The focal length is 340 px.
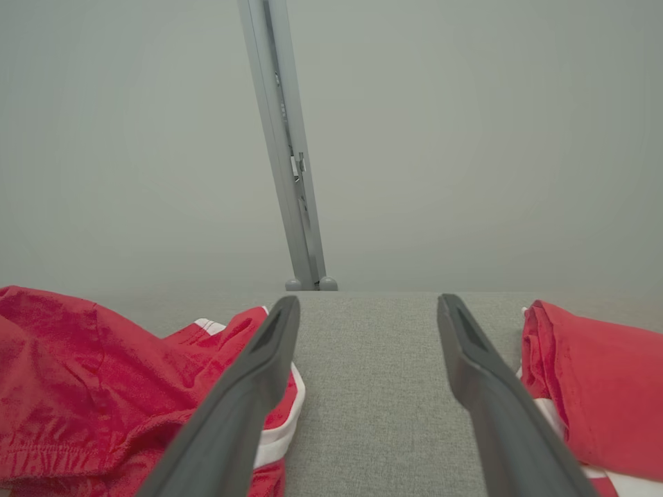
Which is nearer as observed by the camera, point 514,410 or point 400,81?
point 514,410

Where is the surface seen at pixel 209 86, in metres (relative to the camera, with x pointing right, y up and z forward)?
(-0.223, 0.296, 0.643)

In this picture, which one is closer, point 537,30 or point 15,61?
point 537,30

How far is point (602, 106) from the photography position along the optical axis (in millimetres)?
491

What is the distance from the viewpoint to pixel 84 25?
64.8 centimetres

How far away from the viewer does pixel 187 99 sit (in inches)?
26.11

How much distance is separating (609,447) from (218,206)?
720 mm

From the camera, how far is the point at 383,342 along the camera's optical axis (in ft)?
1.067

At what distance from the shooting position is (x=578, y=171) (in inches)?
21.20

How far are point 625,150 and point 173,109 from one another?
80.2 cm

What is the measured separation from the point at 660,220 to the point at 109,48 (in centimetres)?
103.7

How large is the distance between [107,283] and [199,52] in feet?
2.053

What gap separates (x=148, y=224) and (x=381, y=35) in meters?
0.629

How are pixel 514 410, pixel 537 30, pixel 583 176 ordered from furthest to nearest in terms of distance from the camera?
pixel 583 176 > pixel 537 30 > pixel 514 410

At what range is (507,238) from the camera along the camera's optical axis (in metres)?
0.621

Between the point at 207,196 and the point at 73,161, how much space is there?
1.044 ft

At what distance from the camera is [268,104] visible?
0.636 m

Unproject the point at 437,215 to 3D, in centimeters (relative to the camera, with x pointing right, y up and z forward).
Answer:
(20.2, 6.2, 64.1)

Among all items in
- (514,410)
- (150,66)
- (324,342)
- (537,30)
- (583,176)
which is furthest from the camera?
(150,66)

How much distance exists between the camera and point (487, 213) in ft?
2.007

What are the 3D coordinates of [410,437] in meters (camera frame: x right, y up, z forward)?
(0.053, -0.127, 0.226)

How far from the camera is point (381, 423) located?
9.39 inches

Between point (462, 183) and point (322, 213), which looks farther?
point (322, 213)
